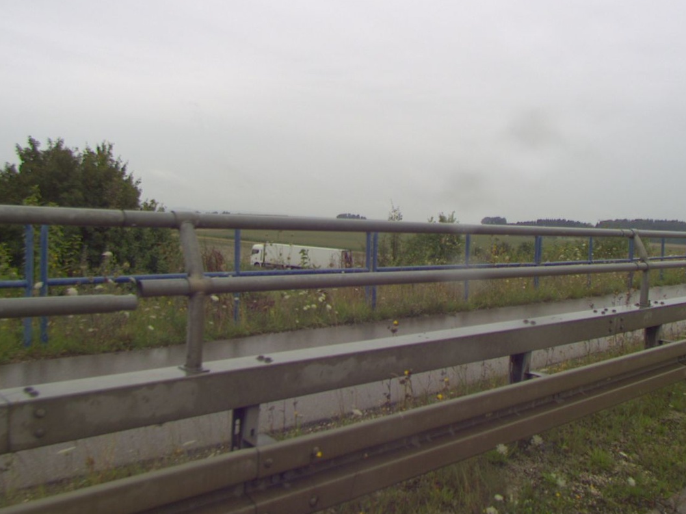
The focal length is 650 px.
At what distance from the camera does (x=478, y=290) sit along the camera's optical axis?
32.4 ft

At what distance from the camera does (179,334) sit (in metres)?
6.33

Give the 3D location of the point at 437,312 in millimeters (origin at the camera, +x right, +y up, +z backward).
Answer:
(1273, -720, -8668)

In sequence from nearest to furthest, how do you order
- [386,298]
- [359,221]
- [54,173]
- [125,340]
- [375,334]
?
[125,340], [375,334], [359,221], [386,298], [54,173]

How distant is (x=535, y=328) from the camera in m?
7.68

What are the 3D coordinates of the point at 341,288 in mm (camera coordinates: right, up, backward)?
(-14, -422, -8814)

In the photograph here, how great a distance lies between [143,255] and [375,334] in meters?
17.7

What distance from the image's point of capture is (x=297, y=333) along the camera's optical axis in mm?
7229

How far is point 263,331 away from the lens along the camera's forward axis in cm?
699

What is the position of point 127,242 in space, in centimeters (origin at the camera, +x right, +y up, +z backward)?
(-770, 49, -2297)

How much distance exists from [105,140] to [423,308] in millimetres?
22009

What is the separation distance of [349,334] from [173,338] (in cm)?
185

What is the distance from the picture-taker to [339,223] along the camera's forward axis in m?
7.89

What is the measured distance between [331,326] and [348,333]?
21.5 inches

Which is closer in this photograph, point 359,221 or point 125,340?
point 125,340

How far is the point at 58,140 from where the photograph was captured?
24241mm

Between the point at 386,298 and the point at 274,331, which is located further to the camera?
the point at 386,298

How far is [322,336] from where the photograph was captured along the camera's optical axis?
277 inches

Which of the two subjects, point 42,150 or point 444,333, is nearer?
point 444,333

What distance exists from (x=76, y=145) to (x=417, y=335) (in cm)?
2106

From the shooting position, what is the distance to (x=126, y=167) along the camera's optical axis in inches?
1089

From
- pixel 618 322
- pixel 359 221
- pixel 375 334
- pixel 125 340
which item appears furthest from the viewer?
pixel 359 221

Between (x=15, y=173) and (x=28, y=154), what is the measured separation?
1.73 meters
